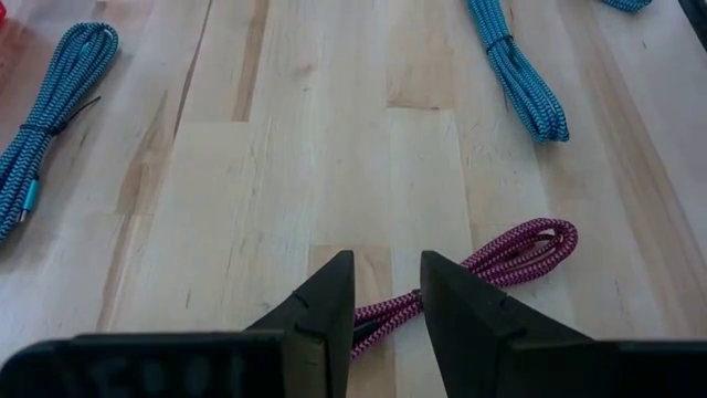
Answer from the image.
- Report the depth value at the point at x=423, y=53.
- Relative to the camera, the point at x=423, y=53 sits at a depth of 25.1 cm.
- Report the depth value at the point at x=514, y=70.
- Relative to the camera, the point at x=514, y=70 sits at a depth of 22.6 cm.
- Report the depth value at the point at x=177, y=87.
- Relative to the camera, the point at x=177, y=87 sits at a depth of 23.5 cm.
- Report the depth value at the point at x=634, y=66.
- Relative to the camera, the point at x=634, y=66 sits at a depth of 24.8 cm.
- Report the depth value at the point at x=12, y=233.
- Relative to the camera, the point at x=12, y=233 sits at a depth of 19.1 cm.
